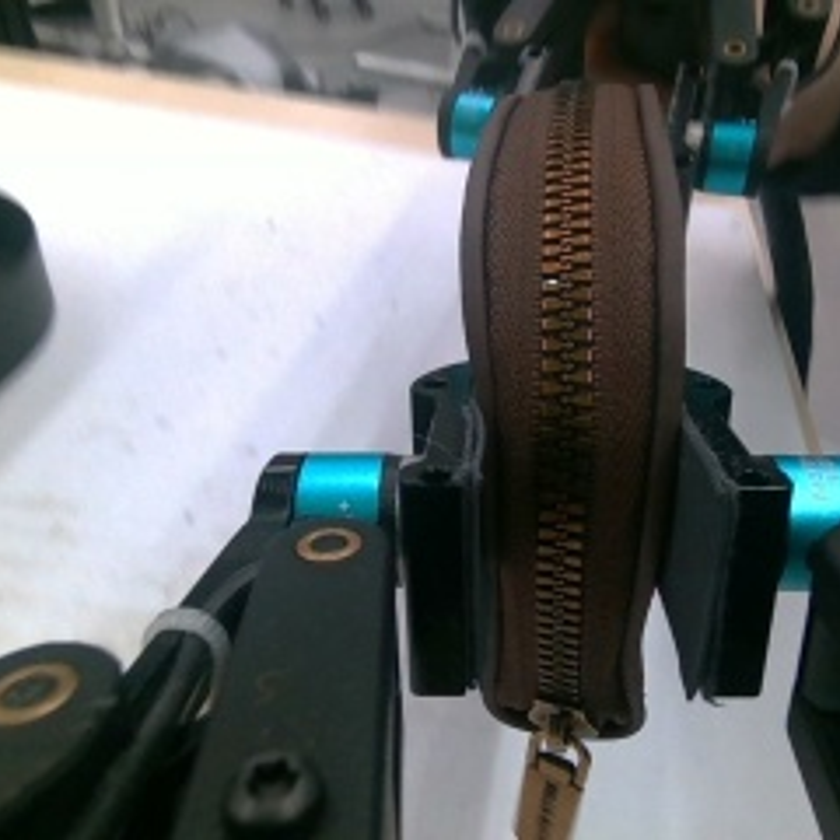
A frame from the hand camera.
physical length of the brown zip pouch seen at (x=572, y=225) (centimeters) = 8.3
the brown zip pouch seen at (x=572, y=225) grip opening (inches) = 0.9
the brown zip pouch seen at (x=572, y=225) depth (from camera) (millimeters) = 87
